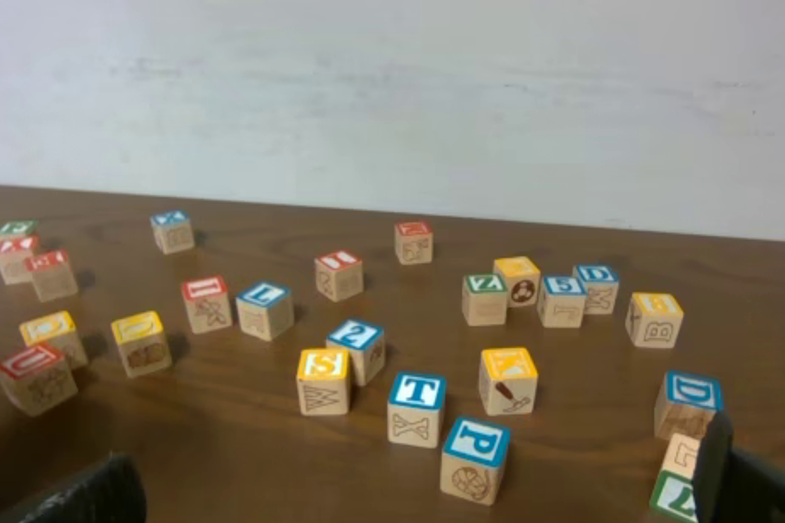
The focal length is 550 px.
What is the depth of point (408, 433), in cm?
32.3
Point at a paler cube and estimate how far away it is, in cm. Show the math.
Pixel: (415, 399)
Edge pixels: (410, 443), (420, 374)
Span in the image = √((420 − 410)² + (443 − 374)²) = 70 px
True span ≈ 4.1 cm
Depth = focal length × true span / span in the image = 550 × 4.1 / 70 = 32.2 cm
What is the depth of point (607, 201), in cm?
58.9
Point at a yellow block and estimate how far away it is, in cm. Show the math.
Pixel: (510, 365)
Edge pixels: (486, 364), (532, 364)
Span in the image = 532 − 486 = 46 px
True span ≈ 2.9 cm
Depth = focal length × true span / span in the image = 550 × 2.9 / 46 = 34.7 cm
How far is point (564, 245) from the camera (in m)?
0.567
